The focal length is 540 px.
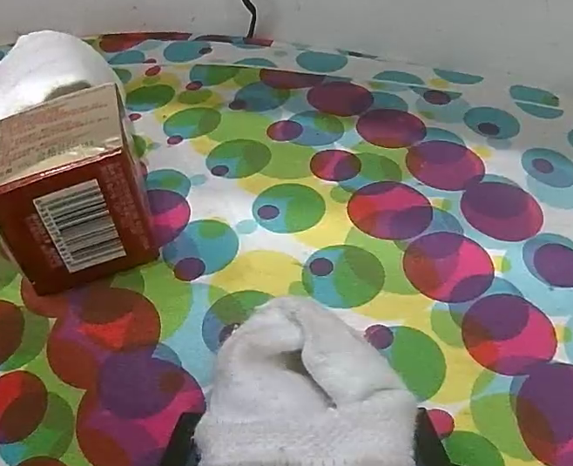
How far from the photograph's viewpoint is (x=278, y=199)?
18.2 cm

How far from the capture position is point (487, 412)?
123 mm

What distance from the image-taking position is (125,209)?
0.148 meters

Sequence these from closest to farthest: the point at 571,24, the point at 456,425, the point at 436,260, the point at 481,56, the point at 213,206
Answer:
the point at 456,425 < the point at 436,260 < the point at 213,206 < the point at 571,24 < the point at 481,56

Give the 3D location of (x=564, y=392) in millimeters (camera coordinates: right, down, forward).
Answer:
(74, 41, 124)

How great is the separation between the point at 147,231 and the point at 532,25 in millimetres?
193

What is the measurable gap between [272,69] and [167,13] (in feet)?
0.253

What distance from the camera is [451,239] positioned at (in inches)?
6.52

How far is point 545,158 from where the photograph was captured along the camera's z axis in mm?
194

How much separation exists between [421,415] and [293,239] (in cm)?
7.9

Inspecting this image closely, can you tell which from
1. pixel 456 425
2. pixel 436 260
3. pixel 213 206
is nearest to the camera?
pixel 456 425

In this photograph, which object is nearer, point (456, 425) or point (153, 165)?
point (456, 425)

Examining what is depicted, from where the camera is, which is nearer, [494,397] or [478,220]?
[494,397]

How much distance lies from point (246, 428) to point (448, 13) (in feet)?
0.695

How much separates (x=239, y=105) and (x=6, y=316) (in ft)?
0.419

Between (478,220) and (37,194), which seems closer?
(37,194)

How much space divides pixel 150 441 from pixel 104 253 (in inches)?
2.34

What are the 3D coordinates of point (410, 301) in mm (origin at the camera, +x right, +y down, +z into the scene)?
(35, 19, 149)

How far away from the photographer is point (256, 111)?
8.71 inches

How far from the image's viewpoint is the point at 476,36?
23.2 centimetres

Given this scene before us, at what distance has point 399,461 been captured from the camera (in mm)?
87

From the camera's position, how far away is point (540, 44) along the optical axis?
0.224m

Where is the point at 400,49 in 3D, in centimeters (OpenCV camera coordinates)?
(5.5, -9.2, 25.1)
